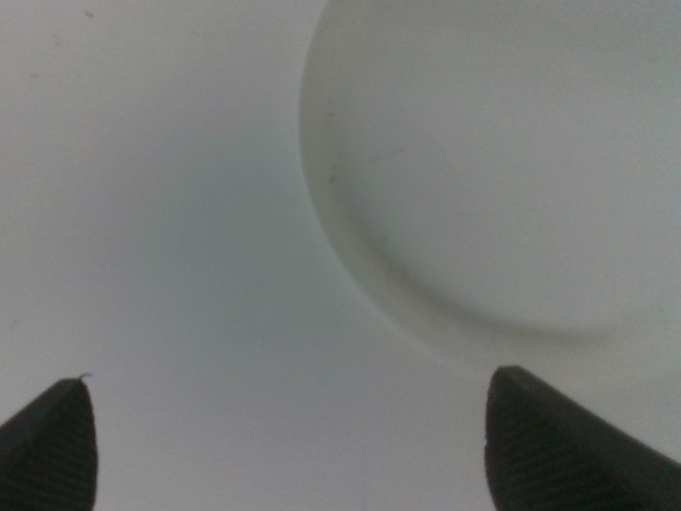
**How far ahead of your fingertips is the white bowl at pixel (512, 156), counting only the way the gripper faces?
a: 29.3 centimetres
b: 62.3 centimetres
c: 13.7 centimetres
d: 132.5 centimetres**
c

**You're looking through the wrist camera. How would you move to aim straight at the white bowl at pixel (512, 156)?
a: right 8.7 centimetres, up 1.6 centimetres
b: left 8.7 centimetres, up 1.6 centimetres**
a

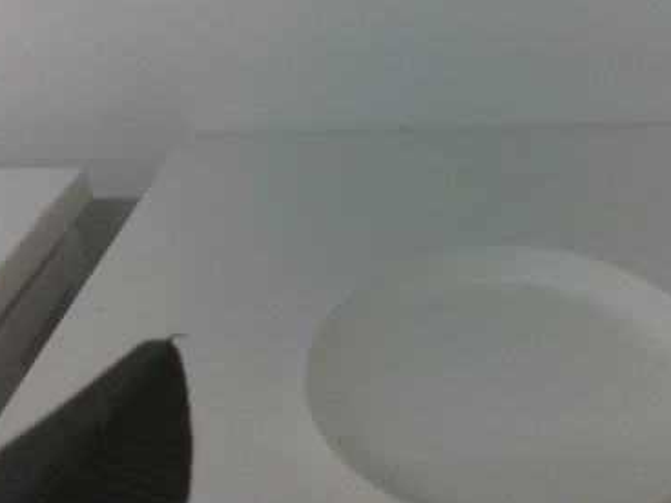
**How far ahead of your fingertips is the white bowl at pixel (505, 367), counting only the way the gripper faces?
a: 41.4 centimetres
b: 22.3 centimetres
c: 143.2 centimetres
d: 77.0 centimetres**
b

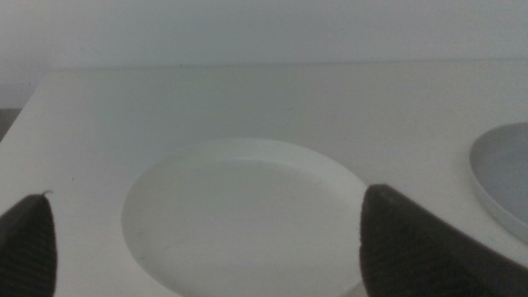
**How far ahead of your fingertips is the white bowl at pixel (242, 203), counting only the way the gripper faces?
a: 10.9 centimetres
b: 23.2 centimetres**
b

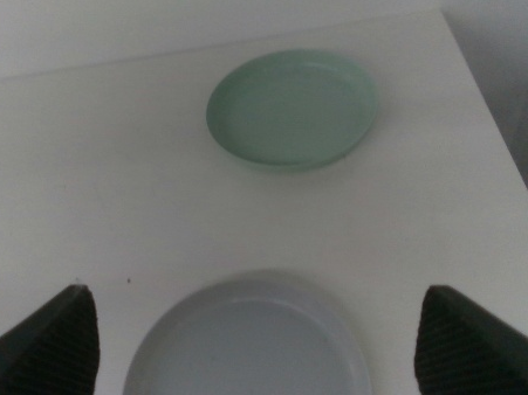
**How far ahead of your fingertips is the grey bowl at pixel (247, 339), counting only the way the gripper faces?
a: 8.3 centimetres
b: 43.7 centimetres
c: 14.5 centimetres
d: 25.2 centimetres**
d

